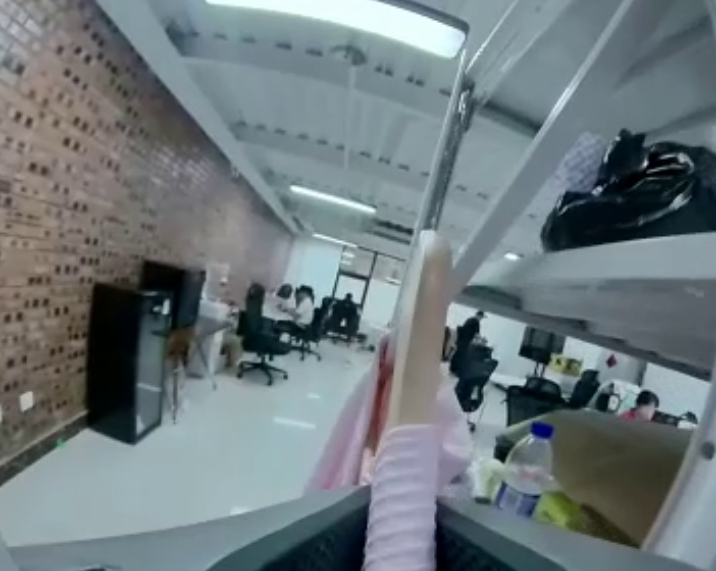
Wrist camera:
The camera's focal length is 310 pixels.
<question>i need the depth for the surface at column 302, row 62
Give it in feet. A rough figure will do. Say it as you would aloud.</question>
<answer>eight feet</answer>
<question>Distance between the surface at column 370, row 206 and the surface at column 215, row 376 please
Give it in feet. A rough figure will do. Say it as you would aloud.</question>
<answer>eleven feet</answer>
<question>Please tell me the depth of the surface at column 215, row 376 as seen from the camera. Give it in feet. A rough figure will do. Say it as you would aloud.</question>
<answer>thirteen feet</answer>
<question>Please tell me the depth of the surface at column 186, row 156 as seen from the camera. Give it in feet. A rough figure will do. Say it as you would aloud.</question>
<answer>ten feet</answer>
